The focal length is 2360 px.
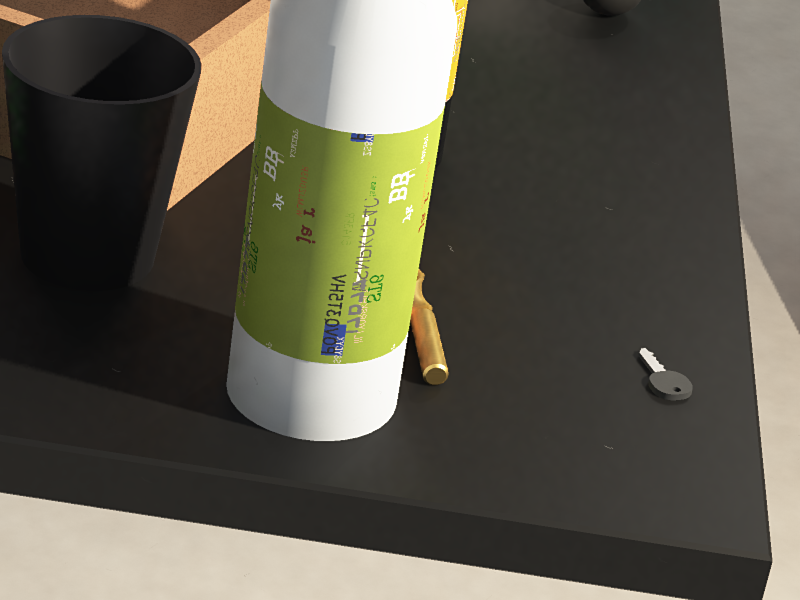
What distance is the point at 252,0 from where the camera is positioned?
47.73 inches

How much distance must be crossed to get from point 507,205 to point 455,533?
10.64 inches

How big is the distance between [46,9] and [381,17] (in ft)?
1.52

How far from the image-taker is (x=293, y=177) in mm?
956

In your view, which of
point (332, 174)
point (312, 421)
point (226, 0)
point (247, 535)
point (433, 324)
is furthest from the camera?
point (247, 535)

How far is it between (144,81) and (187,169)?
7.6 cm

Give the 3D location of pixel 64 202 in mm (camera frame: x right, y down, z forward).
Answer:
(-151, -44, 1064)

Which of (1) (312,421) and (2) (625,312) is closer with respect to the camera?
(1) (312,421)

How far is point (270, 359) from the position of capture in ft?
3.29

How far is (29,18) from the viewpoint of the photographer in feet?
3.80

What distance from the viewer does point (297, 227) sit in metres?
0.97

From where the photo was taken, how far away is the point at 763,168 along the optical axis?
3148mm

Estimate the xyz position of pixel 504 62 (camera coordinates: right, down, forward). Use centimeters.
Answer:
(6.0, -13.7, 136.6)

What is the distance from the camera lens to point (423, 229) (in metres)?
0.99

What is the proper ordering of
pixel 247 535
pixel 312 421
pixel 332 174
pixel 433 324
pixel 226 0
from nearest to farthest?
1. pixel 332 174
2. pixel 312 421
3. pixel 433 324
4. pixel 226 0
5. pixel 247 535

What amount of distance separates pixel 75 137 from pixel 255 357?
0.428 feet

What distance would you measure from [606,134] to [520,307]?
7.98 inches

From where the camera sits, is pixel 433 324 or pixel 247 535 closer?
pixel 433 324

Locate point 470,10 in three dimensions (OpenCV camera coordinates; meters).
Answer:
(0.042, -0.174, 1.421)

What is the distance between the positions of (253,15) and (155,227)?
155 mm

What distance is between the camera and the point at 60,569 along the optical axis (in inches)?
88.04

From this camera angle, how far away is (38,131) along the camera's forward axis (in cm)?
104.7

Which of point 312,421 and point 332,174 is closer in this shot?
point 332,174
